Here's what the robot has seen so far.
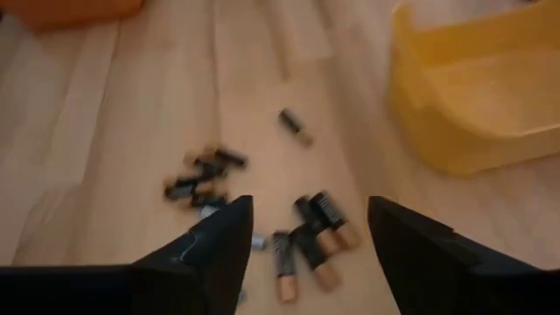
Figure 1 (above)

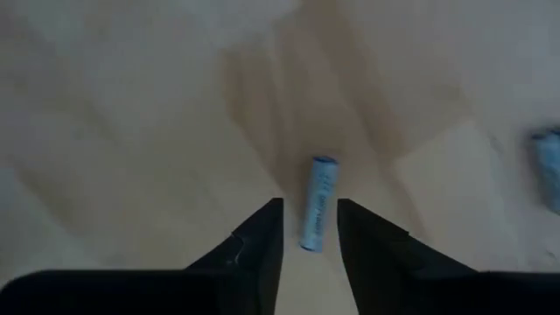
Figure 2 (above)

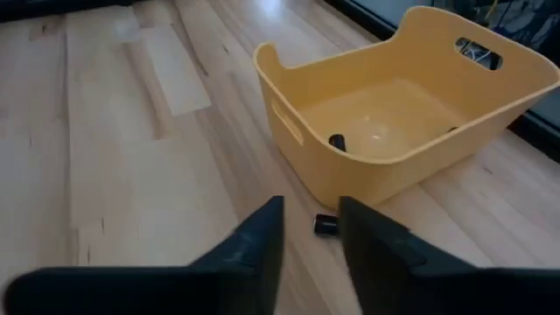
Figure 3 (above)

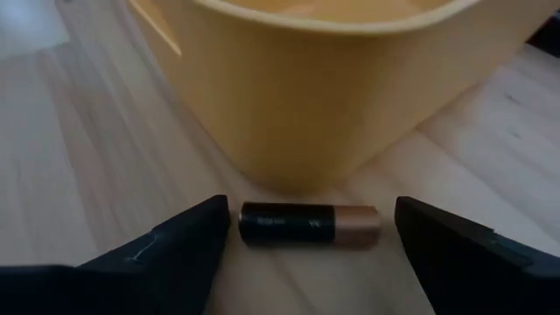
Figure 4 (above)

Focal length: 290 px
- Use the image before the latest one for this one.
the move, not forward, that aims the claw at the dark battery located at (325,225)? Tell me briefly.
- Move 2.0 cm right and 5.6 cm down to align with the dark battery located at (325,225).
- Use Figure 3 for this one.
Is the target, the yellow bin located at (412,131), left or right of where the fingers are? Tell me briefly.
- The answer is right.
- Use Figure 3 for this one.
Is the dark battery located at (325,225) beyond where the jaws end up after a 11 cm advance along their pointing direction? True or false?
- false
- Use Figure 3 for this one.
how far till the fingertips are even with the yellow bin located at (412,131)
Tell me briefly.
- Approximately 16.6 cm.
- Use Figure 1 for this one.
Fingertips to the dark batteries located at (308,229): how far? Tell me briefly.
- 11.1 cm in a straight line.
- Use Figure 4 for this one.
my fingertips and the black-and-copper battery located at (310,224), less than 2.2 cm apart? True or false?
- true
